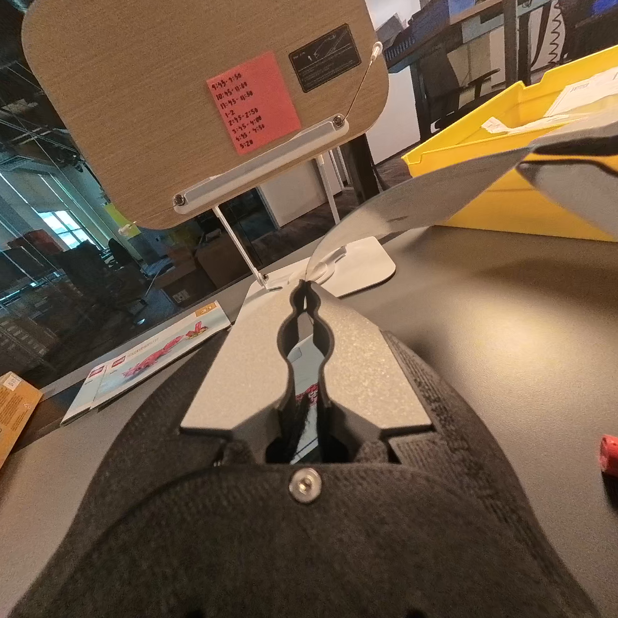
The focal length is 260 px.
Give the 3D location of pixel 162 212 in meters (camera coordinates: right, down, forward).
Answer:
(-0.171, -0.112, 0.301)

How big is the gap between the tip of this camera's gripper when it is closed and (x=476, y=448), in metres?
0.11

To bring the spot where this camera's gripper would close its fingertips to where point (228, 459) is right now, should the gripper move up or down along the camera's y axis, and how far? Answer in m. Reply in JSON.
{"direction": "down", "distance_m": 0.049}

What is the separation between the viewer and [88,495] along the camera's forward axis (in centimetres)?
5.2

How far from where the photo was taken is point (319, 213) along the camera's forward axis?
11.961ft

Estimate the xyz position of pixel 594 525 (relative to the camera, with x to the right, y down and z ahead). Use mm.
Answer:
(112, 85, 102)

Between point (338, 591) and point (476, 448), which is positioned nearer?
point (338, 591)

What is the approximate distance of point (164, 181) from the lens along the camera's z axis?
0.29 meters

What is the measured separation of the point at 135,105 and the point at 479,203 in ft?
1.27

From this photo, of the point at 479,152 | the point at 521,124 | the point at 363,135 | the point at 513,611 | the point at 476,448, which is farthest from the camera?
the point at 363,135

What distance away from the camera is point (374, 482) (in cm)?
5.1

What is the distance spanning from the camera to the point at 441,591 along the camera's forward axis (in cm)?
3.9

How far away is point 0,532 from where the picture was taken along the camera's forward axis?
0.22 metres

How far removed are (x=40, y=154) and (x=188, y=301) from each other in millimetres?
4449

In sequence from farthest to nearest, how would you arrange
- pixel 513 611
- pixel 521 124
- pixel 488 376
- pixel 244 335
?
pixel 521 124, pixel 488 376, pixel 244 335, pixel 513 611

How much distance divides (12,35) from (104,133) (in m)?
4.45

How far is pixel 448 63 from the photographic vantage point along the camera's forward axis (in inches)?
83.52

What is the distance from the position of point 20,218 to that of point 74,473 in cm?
672.3

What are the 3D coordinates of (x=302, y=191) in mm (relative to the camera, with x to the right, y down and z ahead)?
(-104, -1769, 3888)

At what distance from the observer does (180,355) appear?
0.35 meters

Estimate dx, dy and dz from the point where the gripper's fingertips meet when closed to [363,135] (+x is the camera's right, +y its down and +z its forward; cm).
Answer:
(52.3, -165.4, 235.0)

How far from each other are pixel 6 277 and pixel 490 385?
4.83 metres

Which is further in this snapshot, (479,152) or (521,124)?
(521,124)

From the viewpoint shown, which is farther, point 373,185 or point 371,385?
point 373,185

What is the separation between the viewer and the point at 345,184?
14.203ft

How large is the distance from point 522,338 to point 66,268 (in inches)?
165.25

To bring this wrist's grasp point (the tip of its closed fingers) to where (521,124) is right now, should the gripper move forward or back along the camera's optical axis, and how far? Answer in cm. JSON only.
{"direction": "forward", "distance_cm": 22.2}
